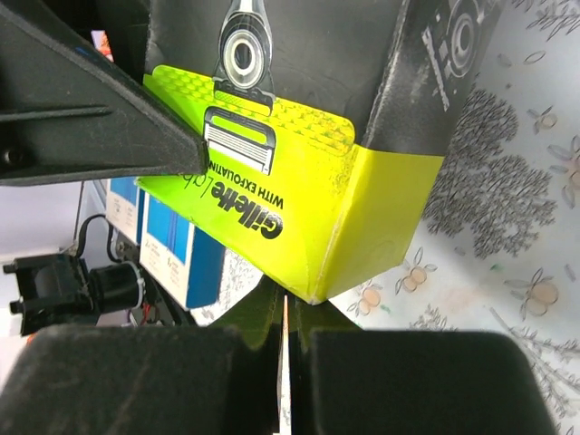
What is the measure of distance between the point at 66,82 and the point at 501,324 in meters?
0.212

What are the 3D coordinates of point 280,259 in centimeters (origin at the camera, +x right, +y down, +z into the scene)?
(-0.3, 1.1, 10.0)

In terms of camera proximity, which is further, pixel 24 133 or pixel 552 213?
pixel 552 213

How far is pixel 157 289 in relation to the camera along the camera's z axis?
1.494 feet

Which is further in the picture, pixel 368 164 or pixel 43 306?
pixel 43 306

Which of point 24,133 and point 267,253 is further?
point 24,133

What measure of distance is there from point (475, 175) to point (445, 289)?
2.49 inches

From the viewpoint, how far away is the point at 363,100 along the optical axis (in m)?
0.078

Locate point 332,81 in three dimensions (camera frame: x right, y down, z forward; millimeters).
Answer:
(10, -33, 82)

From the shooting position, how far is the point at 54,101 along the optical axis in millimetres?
120

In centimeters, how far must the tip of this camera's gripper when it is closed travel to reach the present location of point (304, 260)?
5.5

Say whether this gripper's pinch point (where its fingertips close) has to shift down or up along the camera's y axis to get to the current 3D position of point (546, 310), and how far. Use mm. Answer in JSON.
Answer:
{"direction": "down", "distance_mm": 22}

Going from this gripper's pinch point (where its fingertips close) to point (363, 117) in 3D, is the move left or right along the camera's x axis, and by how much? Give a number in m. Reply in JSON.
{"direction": "right", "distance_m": 0.018}

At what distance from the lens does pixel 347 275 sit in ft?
0.331

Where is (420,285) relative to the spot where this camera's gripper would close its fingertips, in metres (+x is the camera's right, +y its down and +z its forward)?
(0.076, 0.018, 0.055)

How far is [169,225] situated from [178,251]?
3.1cm

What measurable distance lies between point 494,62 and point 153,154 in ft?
0.530

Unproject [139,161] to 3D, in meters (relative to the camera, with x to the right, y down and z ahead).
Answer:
(-0.054, -0.021, 0.126)

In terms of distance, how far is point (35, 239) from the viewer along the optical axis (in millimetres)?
701

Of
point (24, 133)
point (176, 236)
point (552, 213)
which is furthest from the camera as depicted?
point (176, 236)

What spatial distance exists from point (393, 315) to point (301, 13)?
181 mm

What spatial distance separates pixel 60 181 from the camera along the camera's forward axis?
129mm

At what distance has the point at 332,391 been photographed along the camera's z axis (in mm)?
31

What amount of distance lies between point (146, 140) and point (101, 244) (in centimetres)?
50.1

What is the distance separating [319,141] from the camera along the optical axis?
89mm

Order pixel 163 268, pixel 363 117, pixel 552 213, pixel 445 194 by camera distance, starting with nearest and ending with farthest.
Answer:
pixel 363 117 < pixel 552 213 < pixel 445 194 < pixel 163 268

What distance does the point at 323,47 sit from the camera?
8.2 cm
